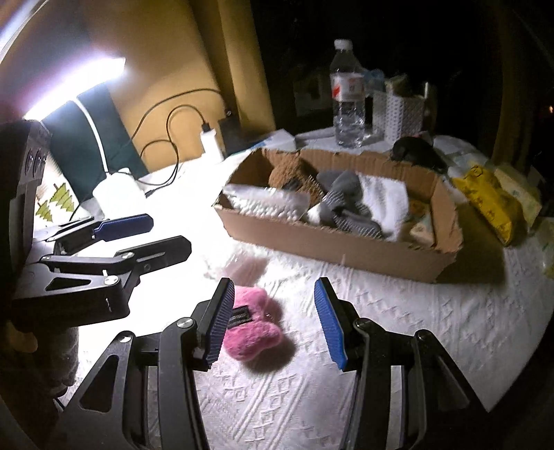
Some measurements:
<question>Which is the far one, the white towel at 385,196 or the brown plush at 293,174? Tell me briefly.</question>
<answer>The brown plush is deeper.</answer>
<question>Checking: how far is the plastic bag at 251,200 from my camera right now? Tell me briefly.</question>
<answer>I'd say 20.6 centimetres.</answer>
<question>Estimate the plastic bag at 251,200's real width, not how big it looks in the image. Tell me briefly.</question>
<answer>Something like 2.8 centimetres.</answer>
